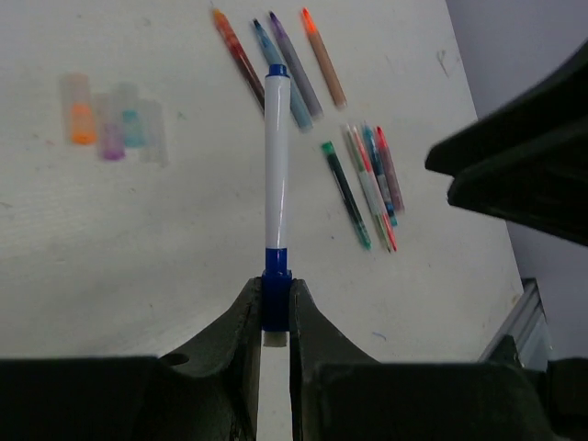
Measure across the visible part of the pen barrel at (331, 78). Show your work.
Actual size ≈ 8.0 cm
Edges: (313, 33), (343, 108)
Size in the image = √((343 − 313)² + (108 − 33)²) = 81 px
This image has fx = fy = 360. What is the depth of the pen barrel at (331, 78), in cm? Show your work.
Distance = focal length × actual size / size in the image = 360 × 8.0 / 81 = 35.6 cm
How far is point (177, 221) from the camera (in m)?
0.240
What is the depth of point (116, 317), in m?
0.206
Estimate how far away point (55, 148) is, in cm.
19.9
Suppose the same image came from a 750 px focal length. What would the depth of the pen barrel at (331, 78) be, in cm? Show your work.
Distance = focal length × actual size / size in the image = 750 × 8.0 / 81 = 74.1 cm
